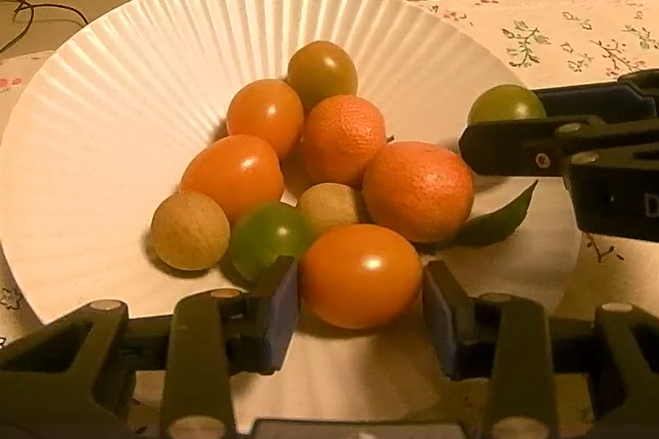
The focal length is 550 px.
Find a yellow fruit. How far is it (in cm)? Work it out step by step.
Location: (191, 227)
Endpoints: (151, 225), (229, 238)
Apparent size = sqrt((229 - 151)**2 + (238 - 225)**2) = 79 px
Real size ~ 2.5 cm
Depth = focal length * real size / apparent size = 550 * 2.5 / 79 = 17.4 cm
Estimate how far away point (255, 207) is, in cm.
17.6
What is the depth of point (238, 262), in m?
0.169
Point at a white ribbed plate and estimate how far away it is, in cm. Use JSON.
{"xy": [104, 131], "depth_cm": 19.7}
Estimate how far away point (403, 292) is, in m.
0.150
